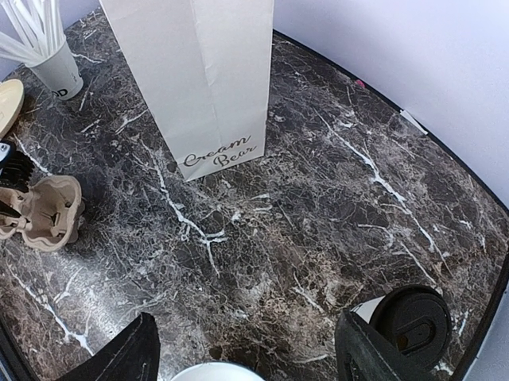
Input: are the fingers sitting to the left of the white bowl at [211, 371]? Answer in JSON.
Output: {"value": false}
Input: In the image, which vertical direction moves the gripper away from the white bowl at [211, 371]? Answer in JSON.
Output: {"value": "up"}
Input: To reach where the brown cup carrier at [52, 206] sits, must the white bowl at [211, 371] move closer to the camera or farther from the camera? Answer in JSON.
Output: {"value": "farther"}
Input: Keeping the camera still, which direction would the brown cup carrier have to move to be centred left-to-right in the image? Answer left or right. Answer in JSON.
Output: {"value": "right"}
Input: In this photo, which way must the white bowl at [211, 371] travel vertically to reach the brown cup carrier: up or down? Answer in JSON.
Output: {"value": "up"}
